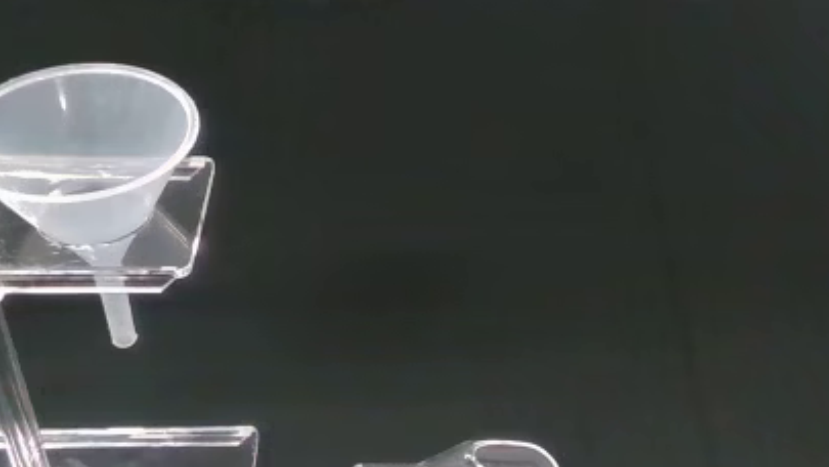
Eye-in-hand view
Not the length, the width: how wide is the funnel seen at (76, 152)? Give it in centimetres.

About 7.4 cm.

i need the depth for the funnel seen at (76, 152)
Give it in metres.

About 0.492 m.

